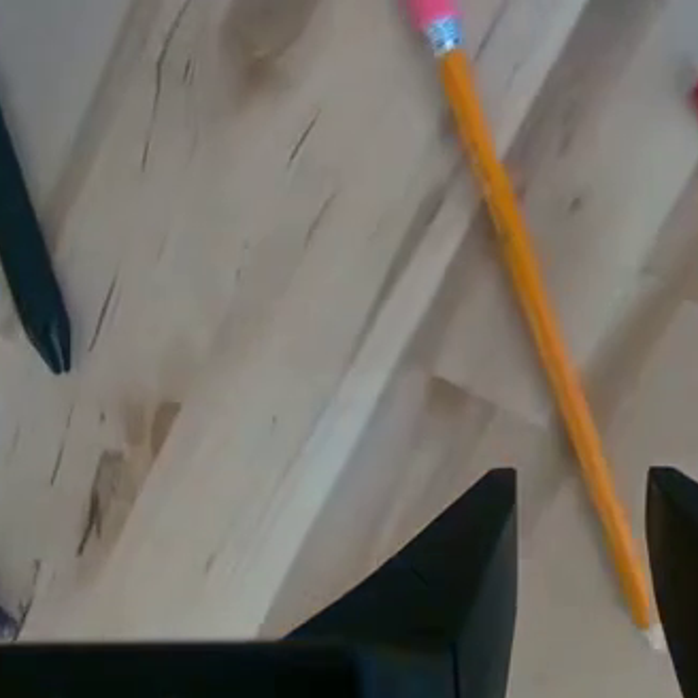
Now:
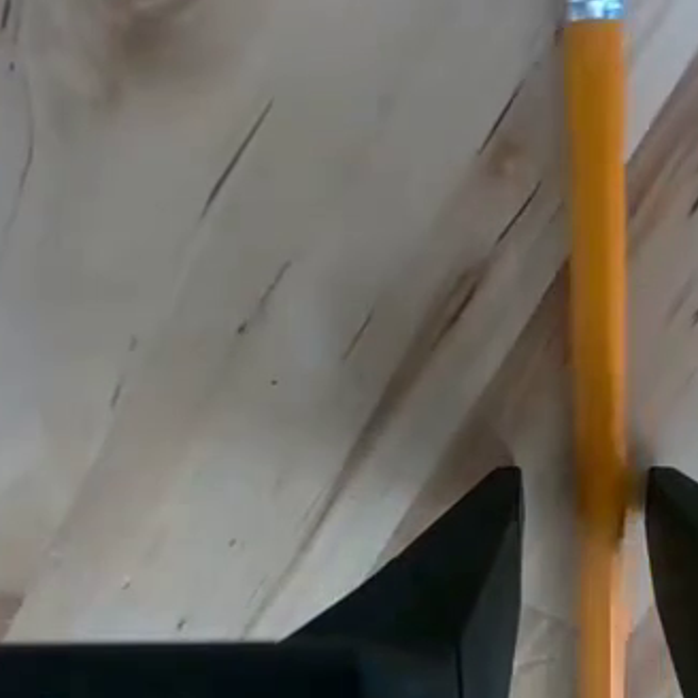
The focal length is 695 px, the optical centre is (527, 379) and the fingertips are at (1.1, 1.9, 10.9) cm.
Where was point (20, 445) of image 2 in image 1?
[182, 308]
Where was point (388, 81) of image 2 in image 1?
[382, 91]
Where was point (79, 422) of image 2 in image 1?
[217, 291]
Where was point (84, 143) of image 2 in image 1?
[224, 132]
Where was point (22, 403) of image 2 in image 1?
[186, 281]
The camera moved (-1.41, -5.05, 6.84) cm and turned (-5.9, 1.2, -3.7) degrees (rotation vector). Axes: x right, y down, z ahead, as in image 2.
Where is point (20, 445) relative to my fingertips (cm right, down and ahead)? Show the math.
Same point in image 1: (182, 308)
Lens distortion: small
Corrected for the turn = (182, 308) rotated by (5.9, -1.2, 3.7) degrees = (165, 210)
Parallax in y = 210 - 445 = -235 px
Pixels from centre = 210 - 379 = -169 px
Depth = (focal length * move down - pixels from centre * move ahead) / parallax = (695 * (-5.05) - (-169) * 6.84) / (-235) = (-3509.75 - (-1155.96)) / (-235) = -2353.79 / (-235) = 10.0 cm
Right of the camera = (x - centre x) * depth / focal length = (20 - 527) * 10.0 / 695 = -7.3 cm
Down from the camera = (y - centre y) * depth / focal length = (445 - 379) * 10.0 / 695 = 0.9 cm
From the fingertips = (right, down, depth) - fingertips = (-7.3, 0.9, 10.0) - (1.1, 1.9, 10.9) = (-8.4, -1.0, -0.9) cm
Is that point where the fingertips would close? no
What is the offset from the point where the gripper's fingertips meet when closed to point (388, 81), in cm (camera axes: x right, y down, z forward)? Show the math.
Same point in image 1: (382, 91)
Lens distortion: small
Corrected for the turn = (382, 91) rotated by (5.9, -1.2, 3.7) degrees = (381, -8)
Parallax in y = -8 - 81 = -89 px
Pixels from centre = -8 - 379 = -387 px
Depth = (focal length * move down - pixels from centre * move ahead) / parallax = (695 * (-5.05) - (-387) * 6.84) / (-89) = (-3509.75 - (-2647.08)) / (-89) = -862.67 / (-89) = 9.7 cm
Right of the camera = (x - centre x) * depth / focal length = (388 - 527) * 9.7 / 695 = -1.9 cm
Down from the camera = (y - centre y) * depth / focal length = (81 - 379) * 9.7 / 695 = -4.2 cm
From the fingertips = (right, down, depth) - fingertips = (-1.9, -4.2, 9.7) - (1.1, 1.9, 10.9) = (-3.0, -6.1, -1.2) cm
Is that point where the fingertips would close? no
